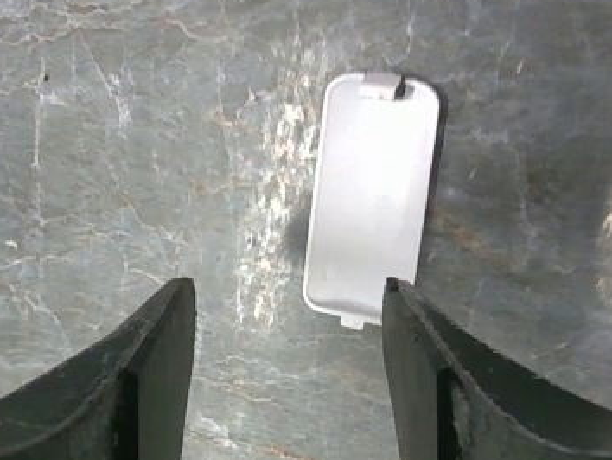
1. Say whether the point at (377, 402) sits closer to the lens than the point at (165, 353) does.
no
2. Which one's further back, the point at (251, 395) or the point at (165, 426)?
The point at (251, 395) is the more distant one.
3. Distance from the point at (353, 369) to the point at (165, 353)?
Looks like 7.5 cm.
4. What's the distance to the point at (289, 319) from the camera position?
The point at (289, 319) sits about 18.2 cm away.
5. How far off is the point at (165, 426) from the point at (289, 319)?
About 7.0 cm.
